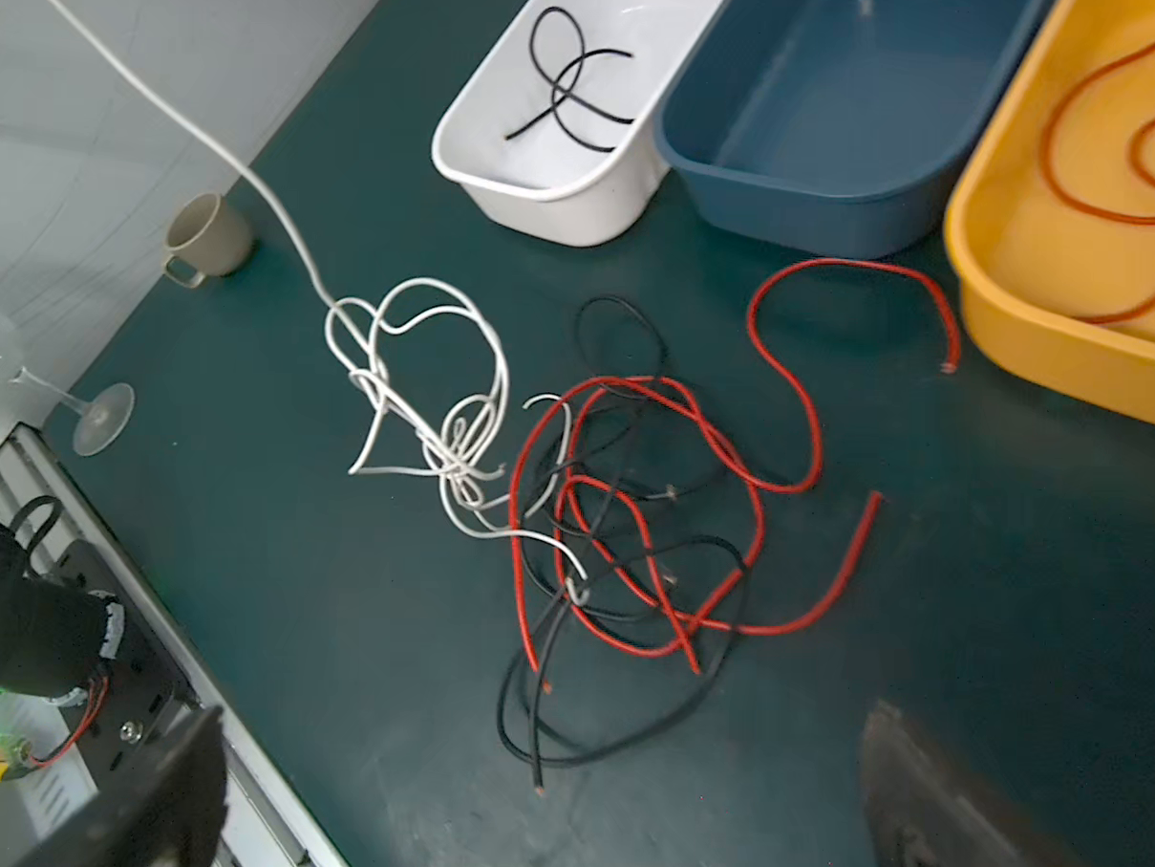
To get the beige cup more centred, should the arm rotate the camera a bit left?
yes
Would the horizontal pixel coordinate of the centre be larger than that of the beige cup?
yes
